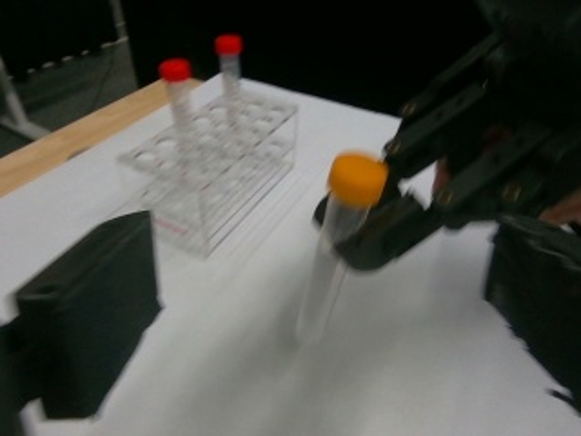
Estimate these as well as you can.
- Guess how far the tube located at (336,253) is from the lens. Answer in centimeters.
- The camera is 16.5 cm from the tube located at (336,253).
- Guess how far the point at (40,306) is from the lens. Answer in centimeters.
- The camera is 6.0 cm from the point at (40,306).
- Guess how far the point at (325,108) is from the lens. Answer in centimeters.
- The camera is 53.8 cm from the point at (325,108).
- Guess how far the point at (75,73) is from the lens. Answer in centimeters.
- The camera is 209.0 cm from the point at (75,73).
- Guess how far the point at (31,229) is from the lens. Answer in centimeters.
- The camera is 33.7 cm from the point at (31,229).
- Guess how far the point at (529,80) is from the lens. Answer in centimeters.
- The camera is 15.8 cm from the point at (529,80).
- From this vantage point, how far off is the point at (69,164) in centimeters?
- 41.3 cm.
